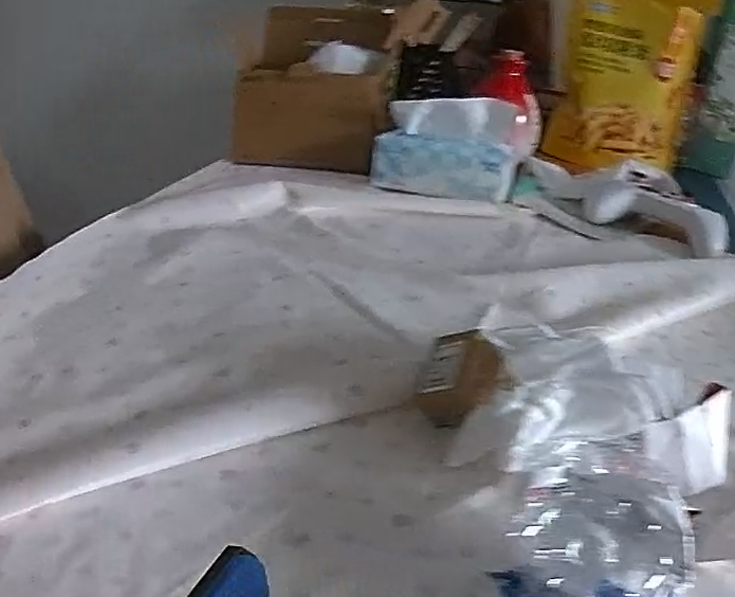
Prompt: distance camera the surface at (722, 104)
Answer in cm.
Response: 88.9 centimetres

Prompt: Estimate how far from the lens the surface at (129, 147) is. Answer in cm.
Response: 135.2 centimetres

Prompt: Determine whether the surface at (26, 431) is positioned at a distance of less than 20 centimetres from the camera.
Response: nope

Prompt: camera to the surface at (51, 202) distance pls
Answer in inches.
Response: 58.7 inches

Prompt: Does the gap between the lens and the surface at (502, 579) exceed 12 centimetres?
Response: yep

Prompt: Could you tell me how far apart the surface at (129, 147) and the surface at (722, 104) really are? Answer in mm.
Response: 1175 millimetres

